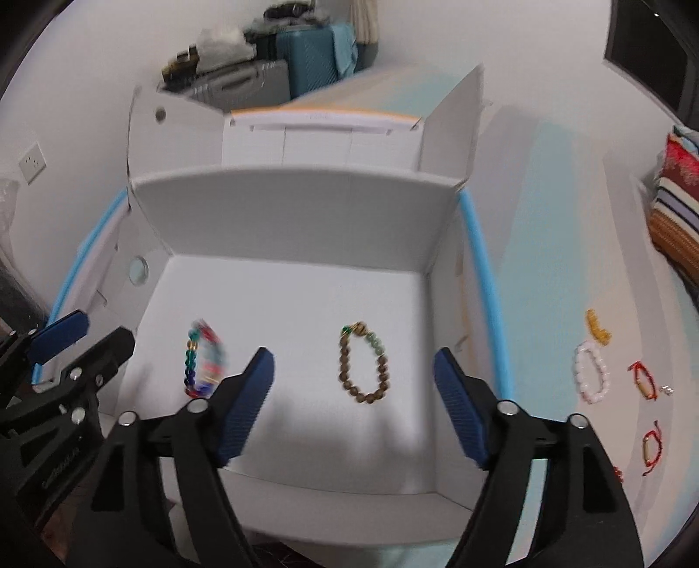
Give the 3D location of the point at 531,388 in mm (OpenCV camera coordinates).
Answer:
(176, 105, 214)

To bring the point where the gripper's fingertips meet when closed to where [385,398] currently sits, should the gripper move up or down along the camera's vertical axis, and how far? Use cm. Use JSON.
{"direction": "down", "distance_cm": 6.0}

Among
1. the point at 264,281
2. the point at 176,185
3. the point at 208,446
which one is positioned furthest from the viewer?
the point at 264,281

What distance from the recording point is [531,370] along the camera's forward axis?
0.226 m

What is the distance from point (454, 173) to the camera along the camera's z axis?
21.5 cm

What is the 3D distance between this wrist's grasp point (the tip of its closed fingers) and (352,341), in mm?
111

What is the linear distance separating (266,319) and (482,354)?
196 mm

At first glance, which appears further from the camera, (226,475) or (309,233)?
(309,233)

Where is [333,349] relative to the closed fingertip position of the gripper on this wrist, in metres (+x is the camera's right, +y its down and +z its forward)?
(-0.022, 0.022, 0.107)

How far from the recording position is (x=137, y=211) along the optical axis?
21.7 cm

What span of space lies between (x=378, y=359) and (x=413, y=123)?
36.1 centimetres

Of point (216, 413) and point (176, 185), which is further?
point (176, 185)

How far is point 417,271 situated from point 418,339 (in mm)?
77

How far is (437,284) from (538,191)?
0.417 meters

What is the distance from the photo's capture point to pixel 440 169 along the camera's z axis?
0.262 m

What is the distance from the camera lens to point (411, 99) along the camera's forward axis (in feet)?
2.282

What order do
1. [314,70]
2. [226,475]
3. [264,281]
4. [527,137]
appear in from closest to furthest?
[226,475], [264,281], [527,137], [314,70]

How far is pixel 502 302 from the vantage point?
275 millimetres

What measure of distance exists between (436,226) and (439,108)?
192 mm

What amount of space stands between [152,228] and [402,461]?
35.7 cm

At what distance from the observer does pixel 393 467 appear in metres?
0.179

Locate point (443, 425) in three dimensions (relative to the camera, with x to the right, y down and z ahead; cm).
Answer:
(6.8, 11.1, 18.3)

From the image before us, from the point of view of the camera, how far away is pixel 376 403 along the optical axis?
0.688 ft

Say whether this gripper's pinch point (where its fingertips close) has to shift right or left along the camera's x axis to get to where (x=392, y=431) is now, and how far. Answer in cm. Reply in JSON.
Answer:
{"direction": "right", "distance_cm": 2.8}

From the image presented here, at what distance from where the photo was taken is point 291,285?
10.77 inches

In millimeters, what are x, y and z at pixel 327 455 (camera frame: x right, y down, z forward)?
(-23, 136, 184)

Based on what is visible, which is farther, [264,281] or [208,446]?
[264,281]
